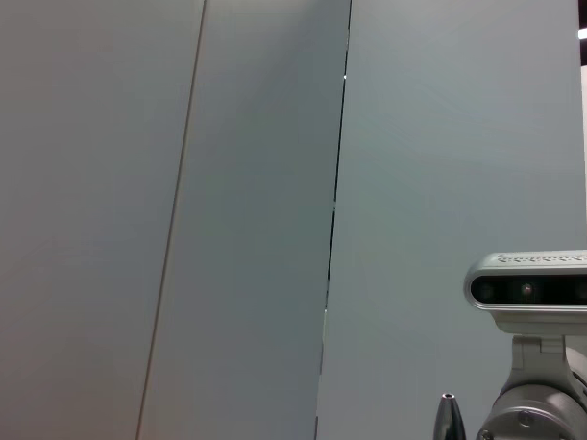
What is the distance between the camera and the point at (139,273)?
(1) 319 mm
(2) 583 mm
2
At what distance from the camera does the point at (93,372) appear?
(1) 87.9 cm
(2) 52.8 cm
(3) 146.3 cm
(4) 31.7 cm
2
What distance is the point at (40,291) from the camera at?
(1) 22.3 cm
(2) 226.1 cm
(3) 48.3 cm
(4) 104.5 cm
3
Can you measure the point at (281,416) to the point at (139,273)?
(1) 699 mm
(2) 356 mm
2
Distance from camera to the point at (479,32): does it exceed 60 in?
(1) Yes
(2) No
2
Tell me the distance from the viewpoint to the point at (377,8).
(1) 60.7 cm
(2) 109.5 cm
2
